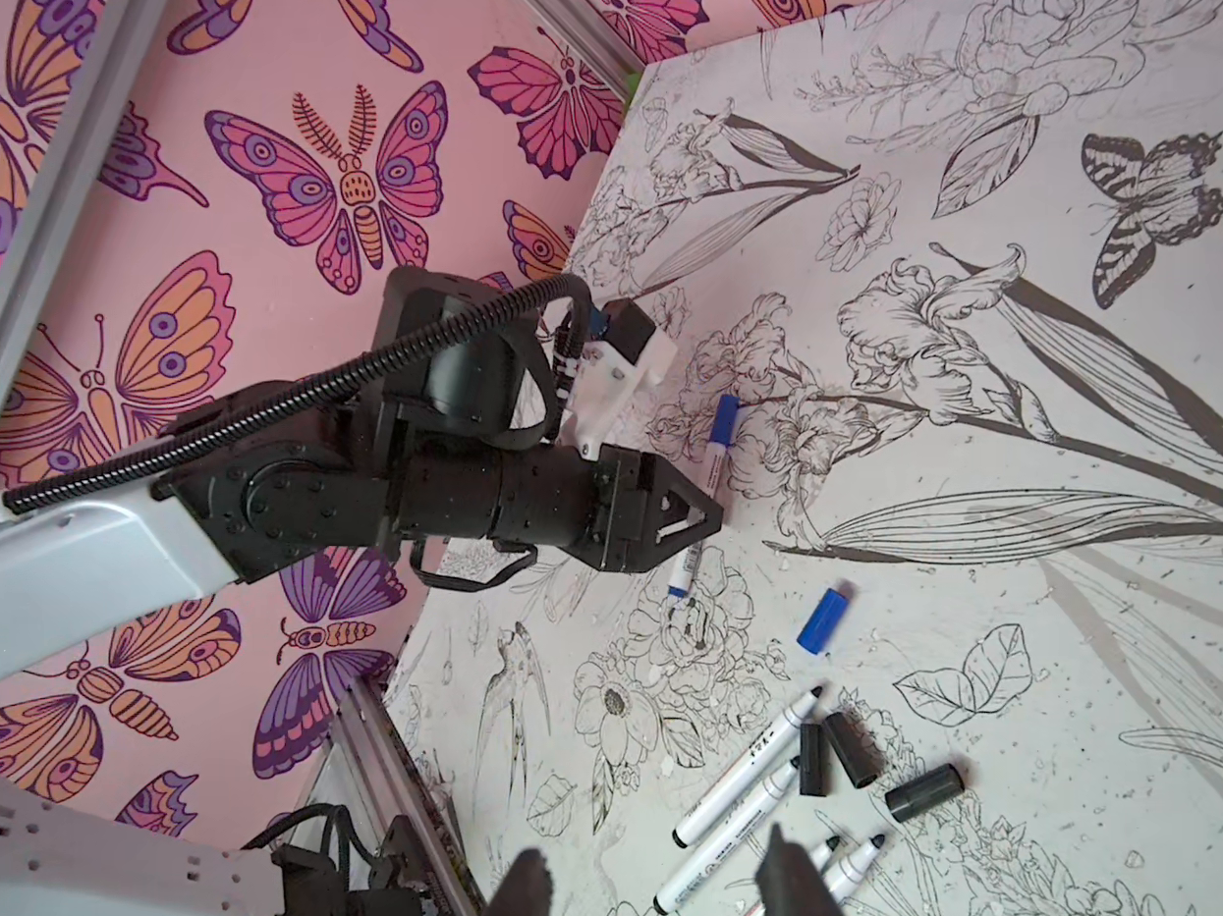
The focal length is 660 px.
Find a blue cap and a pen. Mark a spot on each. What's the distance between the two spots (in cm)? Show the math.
Blue cap: pixel (818, 630), depth ~ 36.9 cm
Pen: pixel (772, 745), depth ~ 36.6 cm
Difference in the image plane ~ 6.4 cm
Depth difference = 36.9 - 36.6 = 0.3 cm
Distance = sqrt(difference in the image plane**2 + depth difference**2) = sqrt(6.4**2 + 0.3**2) = 6.4 cm
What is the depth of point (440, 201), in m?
0.689
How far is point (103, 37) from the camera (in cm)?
49.5
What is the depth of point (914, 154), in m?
0.426
